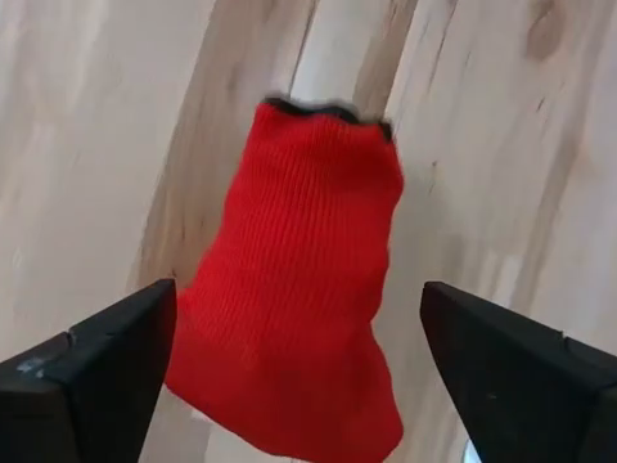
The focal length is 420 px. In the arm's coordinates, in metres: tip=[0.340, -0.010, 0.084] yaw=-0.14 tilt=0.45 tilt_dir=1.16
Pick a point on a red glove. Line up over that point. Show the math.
Red glove: pixel (297, 269)
Where the gripper would land: (287, 302)
Offset right in the picture ≈ 0.003 m
Offset up in the picture ≈ 0.010 m
Picture right, in the arm's axes = (cos(yaw), sin(yaw)) = (cos(-0.14), sin(-0.14)) = (0.990, -0.140)
Picture up, in the arm's axes = (-sin(yaw), cos(yaw)) = (0.140, 0.990)
Move = offset right × picture right + offset up × picture up = 0.003 × (0.990, -0.140) + 0.010 × (0.140, 0.990) = (0.004, 0.009) m
Goal = tip + move = (0.340, -0.010) + (0.004, 0.009) = (0.344, -0.001) m
Distance to move = √(0.004² + 0.009²) = 0.010 m
Lined up before the move (within 0.02 m)? 0.010 < 0.02, so yes
